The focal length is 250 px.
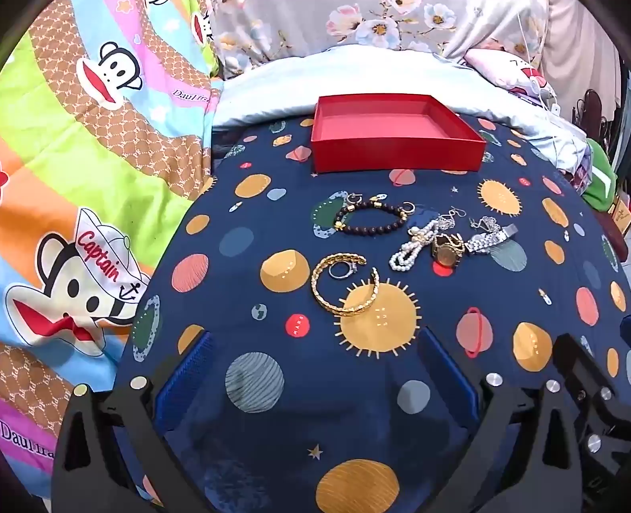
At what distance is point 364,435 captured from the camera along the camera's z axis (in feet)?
0.422

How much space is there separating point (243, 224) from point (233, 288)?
87 mm

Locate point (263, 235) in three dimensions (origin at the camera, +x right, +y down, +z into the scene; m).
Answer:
(-0.055, -0.022, 0.257)

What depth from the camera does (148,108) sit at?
38.9cm

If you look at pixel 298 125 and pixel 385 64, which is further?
pixel 385 64

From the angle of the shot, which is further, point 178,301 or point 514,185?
point 514,185

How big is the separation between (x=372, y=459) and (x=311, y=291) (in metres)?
0.143

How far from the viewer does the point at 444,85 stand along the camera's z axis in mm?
529

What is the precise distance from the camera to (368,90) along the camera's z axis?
467 mm

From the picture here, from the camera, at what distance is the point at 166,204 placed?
1.161 ft

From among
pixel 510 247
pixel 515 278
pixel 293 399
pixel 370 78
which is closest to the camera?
pixel 293 399

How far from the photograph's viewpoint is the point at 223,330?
0.193 meters

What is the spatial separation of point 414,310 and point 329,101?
442 millimetres

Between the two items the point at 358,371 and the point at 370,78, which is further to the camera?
the point at 370,78

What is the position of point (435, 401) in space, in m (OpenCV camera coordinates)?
(0.084, 0.101, 0.135)

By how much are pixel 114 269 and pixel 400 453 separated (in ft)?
1.259

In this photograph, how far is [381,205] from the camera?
0.258 metres

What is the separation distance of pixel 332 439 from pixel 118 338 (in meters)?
0.282

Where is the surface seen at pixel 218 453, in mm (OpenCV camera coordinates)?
(-71, 144, 126)

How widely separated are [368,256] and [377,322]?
6.5 centimetres

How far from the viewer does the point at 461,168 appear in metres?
0.284

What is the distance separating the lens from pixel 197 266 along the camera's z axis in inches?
9.54

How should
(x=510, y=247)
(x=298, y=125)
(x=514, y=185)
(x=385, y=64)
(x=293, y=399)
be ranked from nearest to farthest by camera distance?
1. (x=293, y=399)
2. (x=510, y=247)
3. (x=514, y=185)
4. (x=298, y=125)
5. (x=385, y=64)
